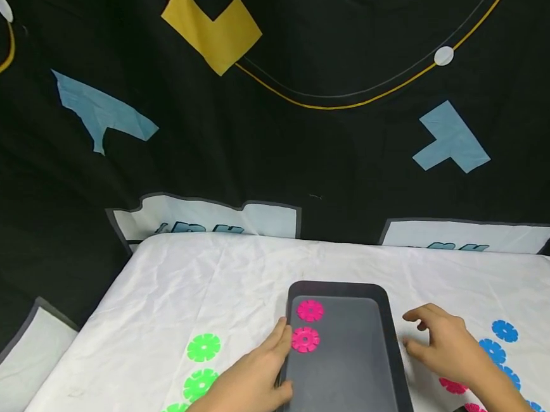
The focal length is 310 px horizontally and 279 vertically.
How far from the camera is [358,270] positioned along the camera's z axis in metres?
0.655

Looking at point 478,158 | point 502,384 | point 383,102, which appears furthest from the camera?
point 478,158

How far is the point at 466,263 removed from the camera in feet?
2.166

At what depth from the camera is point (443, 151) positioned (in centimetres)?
51.0

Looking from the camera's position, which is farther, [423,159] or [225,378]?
[423,159]

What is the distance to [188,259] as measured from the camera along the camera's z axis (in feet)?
2.227

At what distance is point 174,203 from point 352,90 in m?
0.453

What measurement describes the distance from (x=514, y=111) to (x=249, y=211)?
0.543m

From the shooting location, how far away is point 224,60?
0.478 metres

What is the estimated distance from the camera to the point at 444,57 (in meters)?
0.407

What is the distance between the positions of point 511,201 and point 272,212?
50.9 cm

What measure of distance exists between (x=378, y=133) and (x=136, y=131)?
0.391 meters

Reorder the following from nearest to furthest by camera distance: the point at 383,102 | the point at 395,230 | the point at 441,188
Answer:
the point at 383,102
the point at 441,188
the point at 395,230

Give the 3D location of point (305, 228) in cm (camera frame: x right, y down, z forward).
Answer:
(7.1, 5.7, 70.0)

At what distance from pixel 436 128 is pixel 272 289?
44.9 centimetres

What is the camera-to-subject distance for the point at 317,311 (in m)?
0.558

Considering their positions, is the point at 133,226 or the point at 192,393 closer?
the point at 192,393

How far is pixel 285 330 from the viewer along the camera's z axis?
0.485m

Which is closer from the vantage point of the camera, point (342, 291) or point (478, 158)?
point (478, 158)

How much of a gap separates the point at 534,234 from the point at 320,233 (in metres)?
0.515

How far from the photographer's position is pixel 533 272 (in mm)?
629

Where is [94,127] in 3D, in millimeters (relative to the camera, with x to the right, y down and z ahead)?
(-252, -125, 499)

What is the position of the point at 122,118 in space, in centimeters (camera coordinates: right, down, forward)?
(-22.7, -15.1, 52.6)
